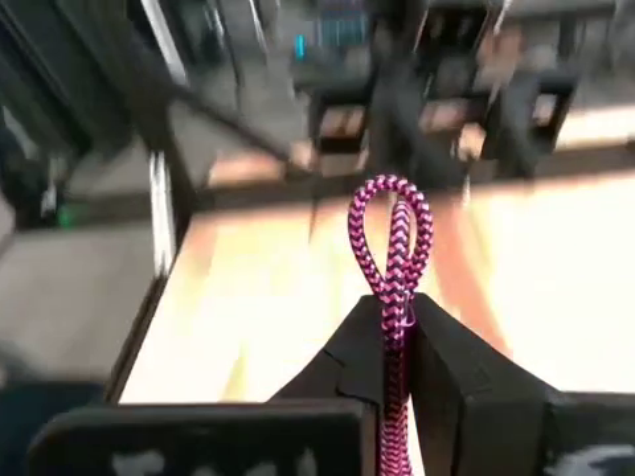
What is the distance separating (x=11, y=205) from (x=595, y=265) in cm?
81.5

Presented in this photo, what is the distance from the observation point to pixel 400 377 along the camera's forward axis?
8.9 cm

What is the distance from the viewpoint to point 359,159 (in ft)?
0.966

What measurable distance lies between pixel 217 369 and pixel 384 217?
0.299m

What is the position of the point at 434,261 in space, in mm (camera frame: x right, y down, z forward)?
(148, 29, 526)

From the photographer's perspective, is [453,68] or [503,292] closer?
[453,68]

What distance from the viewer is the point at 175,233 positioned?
65.1cm

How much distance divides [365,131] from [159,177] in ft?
1.343

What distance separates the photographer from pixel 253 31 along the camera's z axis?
3.252m

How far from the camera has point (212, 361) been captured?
47.2 centimetres

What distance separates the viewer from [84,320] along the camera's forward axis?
0.593 m

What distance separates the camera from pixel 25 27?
2.238 m

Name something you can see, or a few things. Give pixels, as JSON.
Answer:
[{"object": "pinkish-red braided USB-C cable", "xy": [390, 245]}]

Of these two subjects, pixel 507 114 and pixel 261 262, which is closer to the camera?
pixel 507 114

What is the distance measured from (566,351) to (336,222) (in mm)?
333

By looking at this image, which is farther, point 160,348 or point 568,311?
point 160,348

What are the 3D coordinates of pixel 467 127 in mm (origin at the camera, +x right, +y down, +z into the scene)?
(105, -77, 290)

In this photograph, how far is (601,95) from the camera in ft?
8.105
